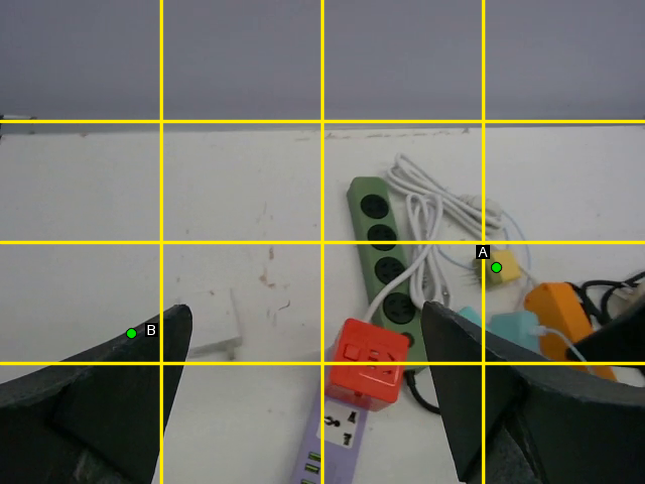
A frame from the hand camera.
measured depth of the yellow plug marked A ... 478 mm
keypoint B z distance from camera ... 113 mm
